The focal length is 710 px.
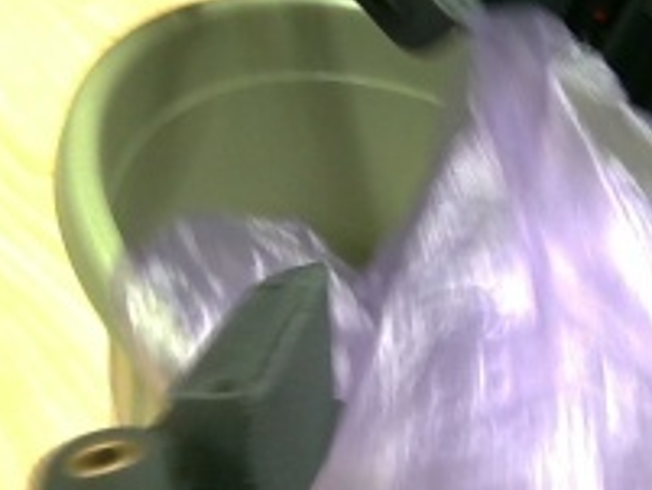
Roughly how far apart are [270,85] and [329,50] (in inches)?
0.98

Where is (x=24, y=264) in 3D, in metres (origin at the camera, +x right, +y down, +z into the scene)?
(-0.149, 0.010, 0.393)

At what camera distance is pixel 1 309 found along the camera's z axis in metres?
0.371

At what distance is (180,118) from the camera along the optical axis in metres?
0.243

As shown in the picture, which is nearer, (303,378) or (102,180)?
(303,378)

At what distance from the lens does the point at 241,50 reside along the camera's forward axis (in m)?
0.250

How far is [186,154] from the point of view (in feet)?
0.824

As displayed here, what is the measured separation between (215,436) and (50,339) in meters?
0.319

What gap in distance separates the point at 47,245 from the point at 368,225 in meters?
0.196

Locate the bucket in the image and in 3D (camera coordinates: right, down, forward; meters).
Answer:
(248, 124), at (-0.026, -0.043, 0.264)

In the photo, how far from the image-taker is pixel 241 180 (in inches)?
10.62

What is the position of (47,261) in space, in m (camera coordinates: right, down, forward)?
(-0.140, 0.009, 0.397)

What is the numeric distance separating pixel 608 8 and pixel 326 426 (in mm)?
1810

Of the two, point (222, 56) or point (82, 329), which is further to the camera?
point (82, 329)

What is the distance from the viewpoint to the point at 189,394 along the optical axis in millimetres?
70

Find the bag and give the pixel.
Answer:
(540, 355)

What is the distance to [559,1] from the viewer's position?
60.32 inches

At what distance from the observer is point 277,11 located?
249mm

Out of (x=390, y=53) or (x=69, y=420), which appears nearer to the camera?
(x=390, y=53)
